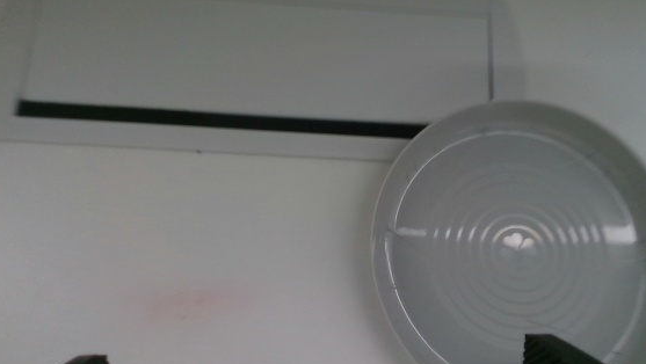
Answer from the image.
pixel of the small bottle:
no small bottle in this image
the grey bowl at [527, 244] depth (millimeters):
328
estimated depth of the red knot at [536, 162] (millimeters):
not visible
